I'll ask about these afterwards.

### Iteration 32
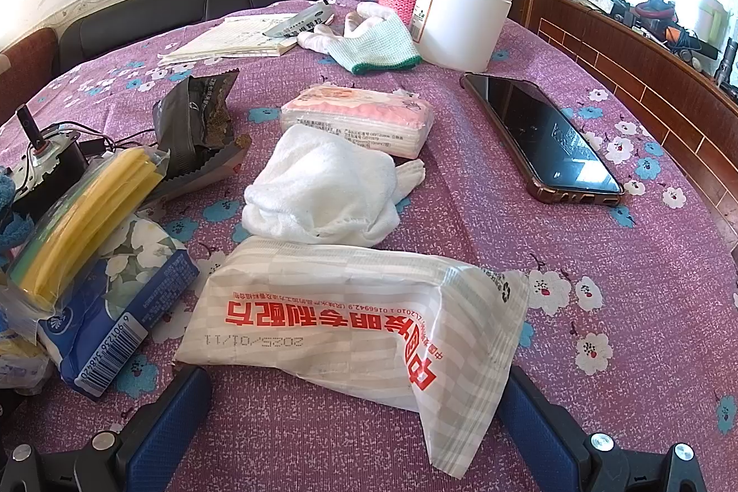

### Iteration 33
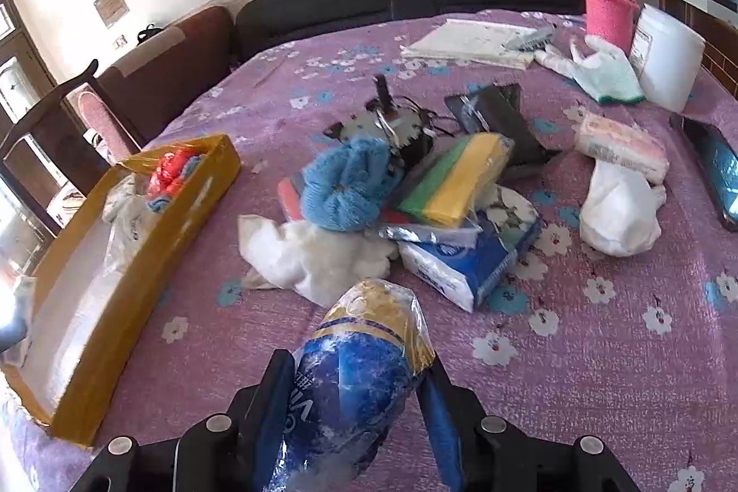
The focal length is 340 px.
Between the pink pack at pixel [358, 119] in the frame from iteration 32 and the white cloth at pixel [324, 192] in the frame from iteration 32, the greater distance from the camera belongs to the pink pack.
